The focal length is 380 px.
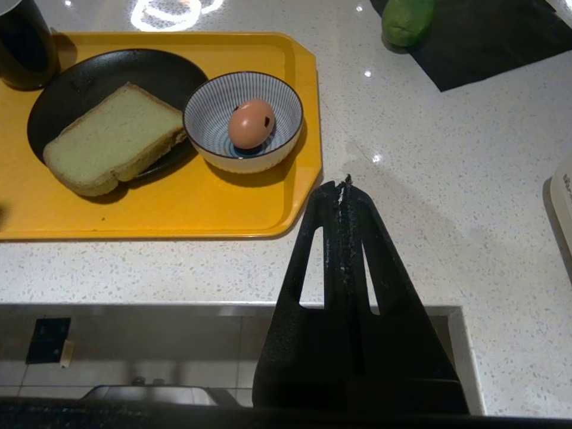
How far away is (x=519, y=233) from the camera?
359 millimetres

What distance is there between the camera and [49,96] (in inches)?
17.63

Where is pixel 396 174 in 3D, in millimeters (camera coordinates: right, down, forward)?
(114, -41, 393)

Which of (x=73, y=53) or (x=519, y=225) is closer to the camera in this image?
(x=519, y=225)

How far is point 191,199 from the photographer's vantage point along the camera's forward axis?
0.389 meters

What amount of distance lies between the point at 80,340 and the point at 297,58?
1.099 m

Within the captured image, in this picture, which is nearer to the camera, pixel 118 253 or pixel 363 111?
pixel 118 253

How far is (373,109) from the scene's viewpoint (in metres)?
0.443

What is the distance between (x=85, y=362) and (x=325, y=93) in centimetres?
108.7

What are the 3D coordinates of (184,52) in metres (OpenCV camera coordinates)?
(-0.129, -0.207, 0.498)

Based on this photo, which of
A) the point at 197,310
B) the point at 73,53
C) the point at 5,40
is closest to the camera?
the point at 197,310

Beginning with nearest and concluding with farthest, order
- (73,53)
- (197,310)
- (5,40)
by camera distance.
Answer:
(197,310) < (5,40) < (73,53)

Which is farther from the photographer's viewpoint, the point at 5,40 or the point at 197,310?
the point at 5,40

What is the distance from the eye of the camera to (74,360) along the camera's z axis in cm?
114.2

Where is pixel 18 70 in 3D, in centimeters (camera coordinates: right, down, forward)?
(-30.3, -16.3, 44.8)

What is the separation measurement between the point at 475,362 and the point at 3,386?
1313mm

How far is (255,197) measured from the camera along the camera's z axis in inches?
15.32

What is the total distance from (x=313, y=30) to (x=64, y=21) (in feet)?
1.123

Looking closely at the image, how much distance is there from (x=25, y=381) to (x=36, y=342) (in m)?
0.108

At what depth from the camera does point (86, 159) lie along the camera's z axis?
380 millimetres

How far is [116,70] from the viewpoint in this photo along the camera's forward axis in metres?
0.470

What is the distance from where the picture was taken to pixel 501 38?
0.518 meters

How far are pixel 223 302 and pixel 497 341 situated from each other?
23.3 centimetres
